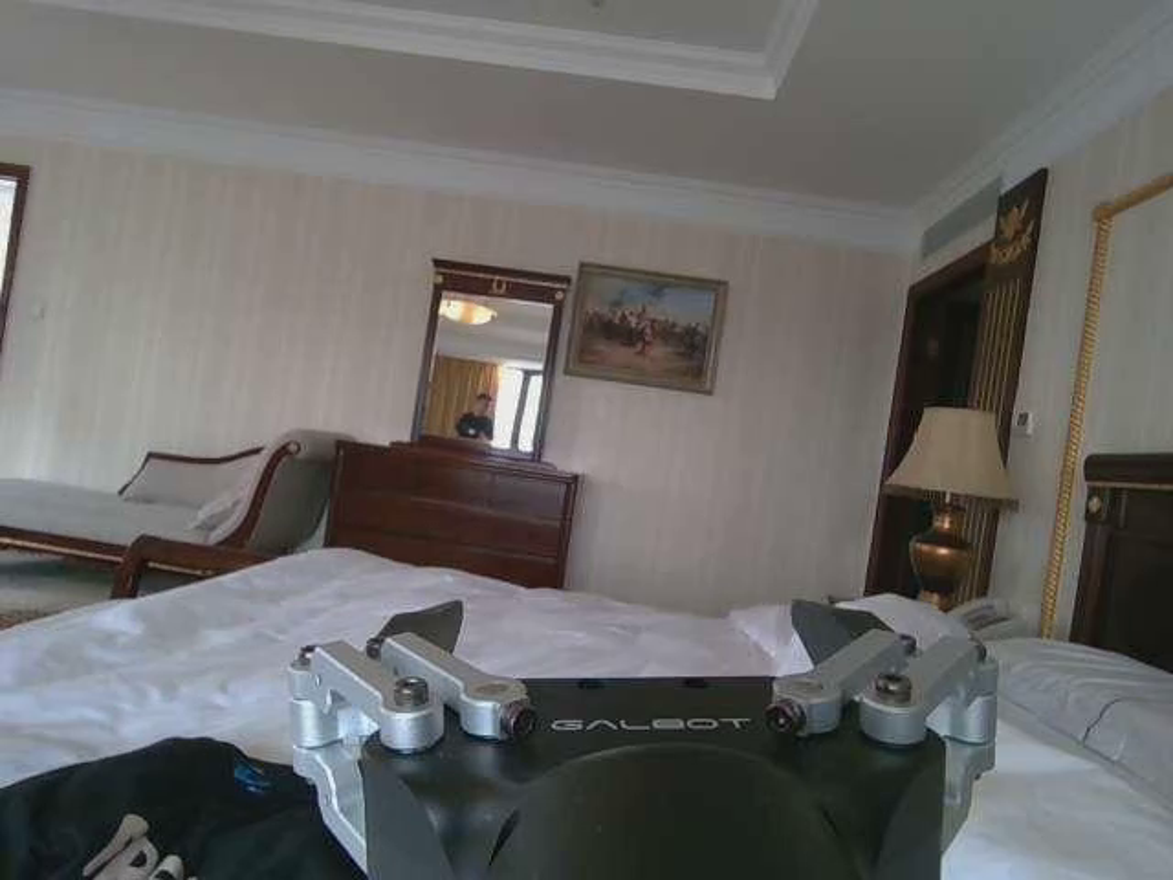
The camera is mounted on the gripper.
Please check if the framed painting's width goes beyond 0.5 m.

yep

